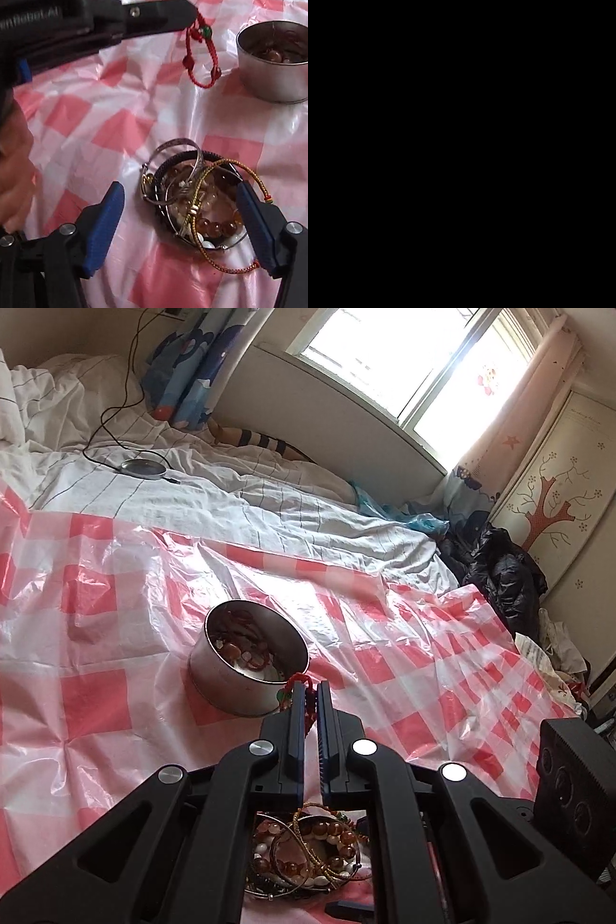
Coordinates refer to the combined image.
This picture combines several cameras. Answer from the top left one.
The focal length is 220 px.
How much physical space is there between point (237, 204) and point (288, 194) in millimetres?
65

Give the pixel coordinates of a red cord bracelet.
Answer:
[202, 58]

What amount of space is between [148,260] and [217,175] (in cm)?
8.4

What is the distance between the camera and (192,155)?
182mm

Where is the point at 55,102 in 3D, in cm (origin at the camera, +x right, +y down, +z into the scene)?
(-14.3, -7.0, 28.9)

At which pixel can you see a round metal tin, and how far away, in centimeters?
[282,77], 16.7 centimeters

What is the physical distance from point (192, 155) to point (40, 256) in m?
0.14

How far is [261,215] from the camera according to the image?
0.277 ft

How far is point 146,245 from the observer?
15.8 centimetres

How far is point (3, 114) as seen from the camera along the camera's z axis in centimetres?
9.7

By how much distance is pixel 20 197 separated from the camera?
4.72 inches

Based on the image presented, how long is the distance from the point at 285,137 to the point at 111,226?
15.8cm

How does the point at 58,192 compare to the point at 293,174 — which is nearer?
the point at 293,174

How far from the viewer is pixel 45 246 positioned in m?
0.07

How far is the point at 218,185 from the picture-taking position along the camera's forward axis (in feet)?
0.54

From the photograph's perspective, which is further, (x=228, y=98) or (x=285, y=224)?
(x=228, y=98)

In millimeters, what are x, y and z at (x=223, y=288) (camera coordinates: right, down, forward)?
(43, 91, 122)

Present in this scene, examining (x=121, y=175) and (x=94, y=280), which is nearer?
(x=94, y=280)

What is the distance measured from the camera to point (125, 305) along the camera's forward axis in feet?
0.44
